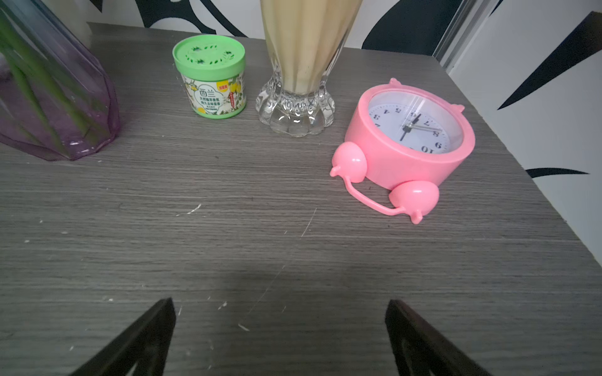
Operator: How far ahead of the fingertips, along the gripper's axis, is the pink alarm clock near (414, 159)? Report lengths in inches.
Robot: 3.9 inches.
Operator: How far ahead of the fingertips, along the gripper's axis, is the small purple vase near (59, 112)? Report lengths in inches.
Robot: 3.9 inches.
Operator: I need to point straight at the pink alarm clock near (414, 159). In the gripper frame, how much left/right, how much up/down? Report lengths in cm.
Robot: 9.8 centimeters right; 3.3 centimeters up.
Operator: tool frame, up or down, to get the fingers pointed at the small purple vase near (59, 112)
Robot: Up.
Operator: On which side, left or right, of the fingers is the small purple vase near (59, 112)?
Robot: Left.
